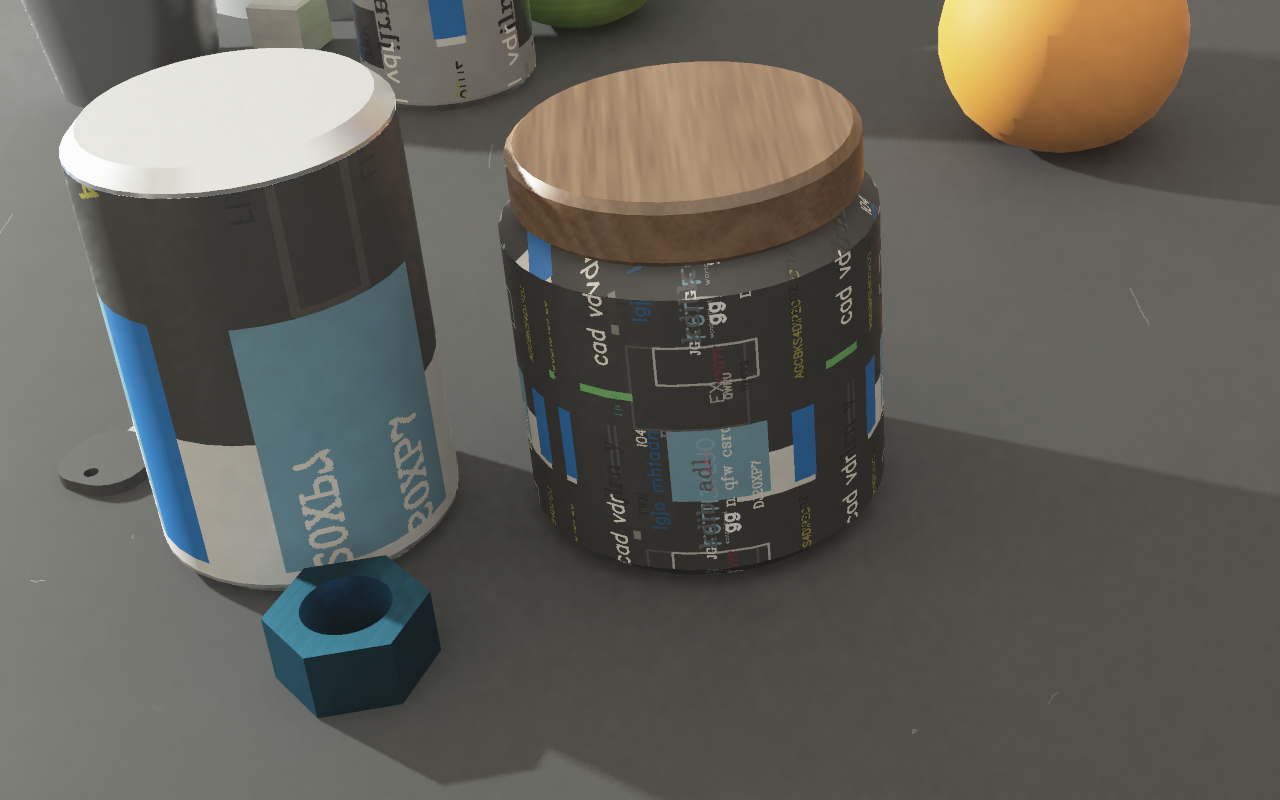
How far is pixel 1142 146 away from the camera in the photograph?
594mm

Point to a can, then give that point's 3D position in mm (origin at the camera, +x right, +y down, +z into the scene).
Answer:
[267, 309], at (-79, -19, 385)

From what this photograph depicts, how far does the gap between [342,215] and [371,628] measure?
8.8cm

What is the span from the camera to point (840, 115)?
1.307 ft

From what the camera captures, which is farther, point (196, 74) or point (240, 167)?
point (196, 74)

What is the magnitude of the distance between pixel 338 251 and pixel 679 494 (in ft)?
0.300

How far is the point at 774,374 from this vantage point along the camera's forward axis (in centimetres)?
38.8

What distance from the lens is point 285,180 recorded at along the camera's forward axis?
37.3 centimetres

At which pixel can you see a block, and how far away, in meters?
(289, 24), 0.718 meters

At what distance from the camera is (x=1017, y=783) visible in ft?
1.165

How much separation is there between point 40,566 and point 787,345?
0.196 meters

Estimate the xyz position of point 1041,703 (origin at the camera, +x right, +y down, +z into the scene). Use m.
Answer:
(0.083, 0.063, 0.374)

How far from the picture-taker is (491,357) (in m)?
0.514

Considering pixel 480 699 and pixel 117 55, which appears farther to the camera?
pixel 117 55

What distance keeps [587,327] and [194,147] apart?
0.297ft

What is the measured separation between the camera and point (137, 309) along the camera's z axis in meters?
0.390

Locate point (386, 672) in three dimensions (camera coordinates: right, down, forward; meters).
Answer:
(-0.054, 0.058, 0.385)

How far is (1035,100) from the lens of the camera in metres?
0.559

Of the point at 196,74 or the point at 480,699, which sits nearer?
the point at 480,699
